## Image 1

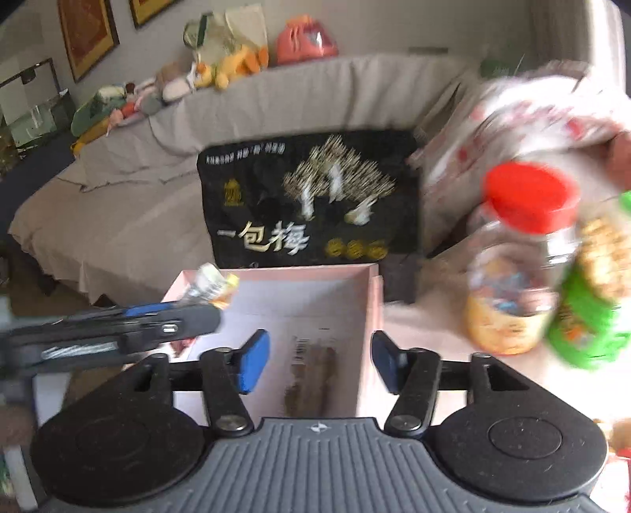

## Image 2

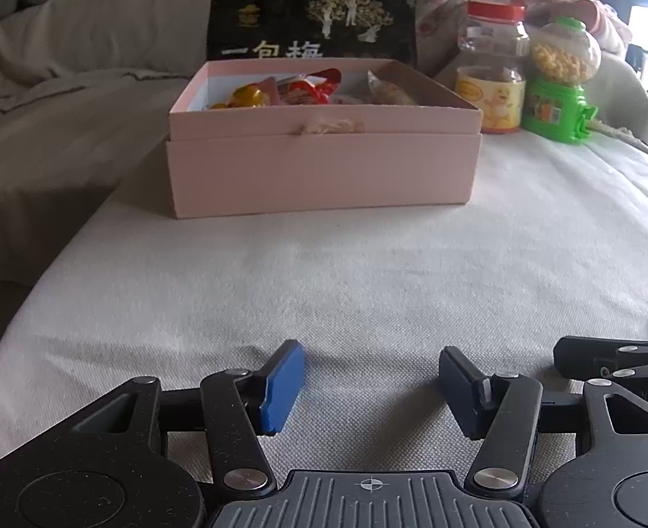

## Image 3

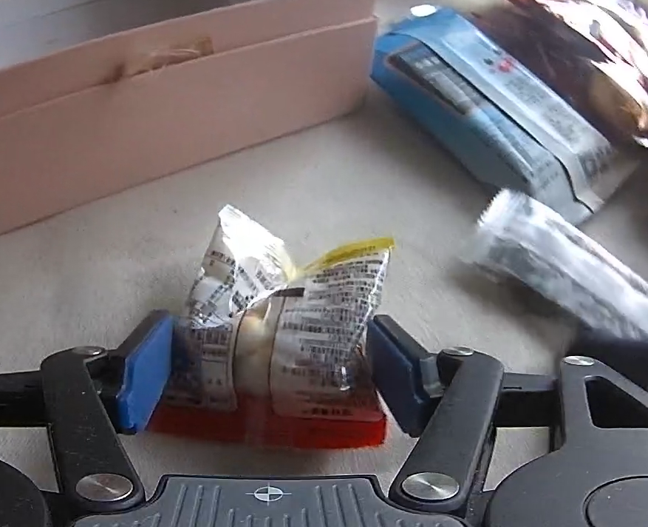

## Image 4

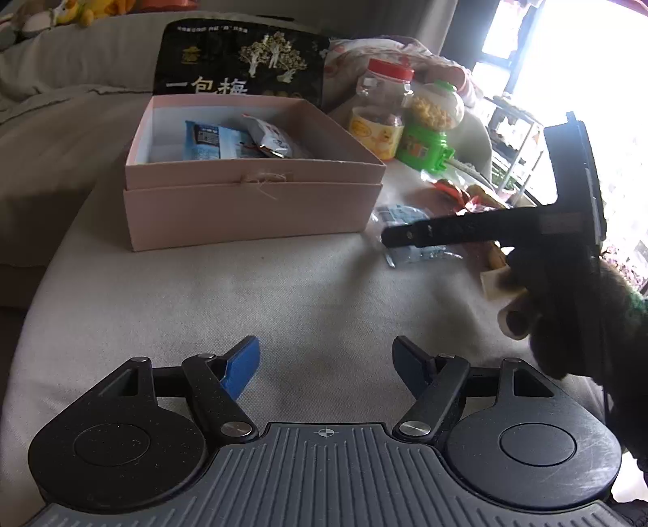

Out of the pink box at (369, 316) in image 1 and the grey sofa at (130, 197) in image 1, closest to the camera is the pink box.
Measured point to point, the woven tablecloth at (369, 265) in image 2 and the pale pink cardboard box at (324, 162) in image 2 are 72 mm apart.
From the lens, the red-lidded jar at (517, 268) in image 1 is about 179 mm away.
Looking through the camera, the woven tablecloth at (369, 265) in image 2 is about 222 mm away.
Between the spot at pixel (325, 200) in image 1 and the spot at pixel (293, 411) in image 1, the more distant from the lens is the spot at pixel (325, 200) in image 1.
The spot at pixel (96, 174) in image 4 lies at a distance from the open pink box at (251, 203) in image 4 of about 373 mm.
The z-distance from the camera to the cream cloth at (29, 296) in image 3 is 174 mm.
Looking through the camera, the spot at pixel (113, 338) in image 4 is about 141 mm away.
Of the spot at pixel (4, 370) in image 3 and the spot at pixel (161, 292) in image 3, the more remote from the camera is the spot at pixel (161, 292) in image 3.
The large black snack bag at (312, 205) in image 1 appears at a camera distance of 266 mm.
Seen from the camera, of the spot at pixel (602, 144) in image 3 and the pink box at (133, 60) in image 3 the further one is the spot at pixel (602, 144) in image 3.
